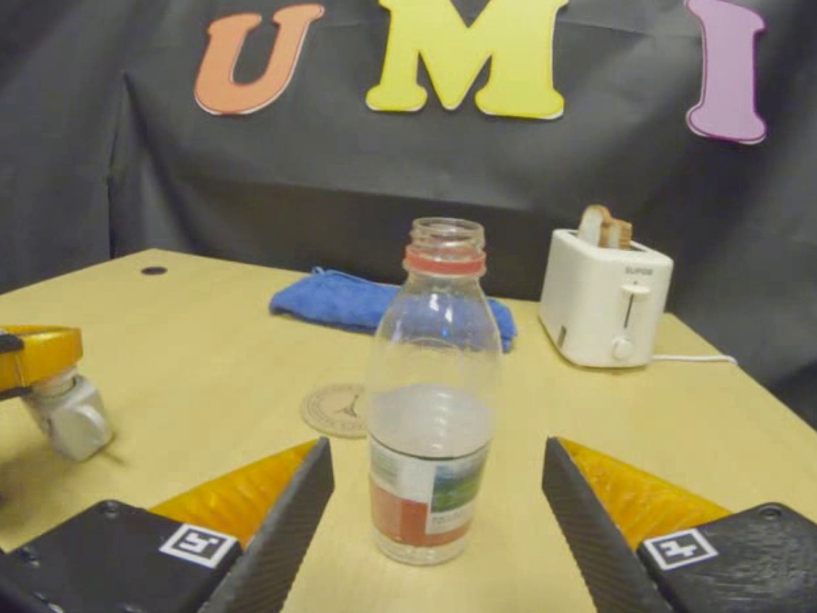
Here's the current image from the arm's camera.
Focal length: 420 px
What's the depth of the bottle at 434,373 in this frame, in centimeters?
15.9

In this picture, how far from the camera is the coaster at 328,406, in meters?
0.362

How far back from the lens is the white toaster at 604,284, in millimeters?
475

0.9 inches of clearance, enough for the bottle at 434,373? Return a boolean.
False

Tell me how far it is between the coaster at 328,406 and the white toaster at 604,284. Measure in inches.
13.4

